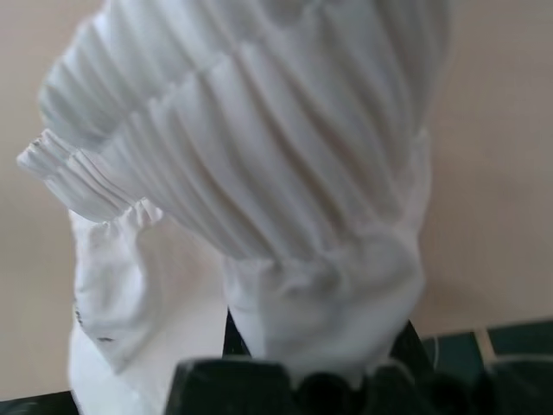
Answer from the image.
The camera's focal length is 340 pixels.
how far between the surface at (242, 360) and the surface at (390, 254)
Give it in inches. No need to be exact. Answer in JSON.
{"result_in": 2}
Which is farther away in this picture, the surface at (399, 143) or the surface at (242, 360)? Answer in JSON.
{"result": "surface at (399, 143)"}
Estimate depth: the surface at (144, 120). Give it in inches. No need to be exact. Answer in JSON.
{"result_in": 4}
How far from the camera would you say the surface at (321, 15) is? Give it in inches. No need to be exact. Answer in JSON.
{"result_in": 4}
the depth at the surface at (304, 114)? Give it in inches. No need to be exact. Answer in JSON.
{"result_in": 4}
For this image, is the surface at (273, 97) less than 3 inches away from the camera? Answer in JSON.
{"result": false}
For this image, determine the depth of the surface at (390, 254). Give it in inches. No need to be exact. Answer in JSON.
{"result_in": 4}
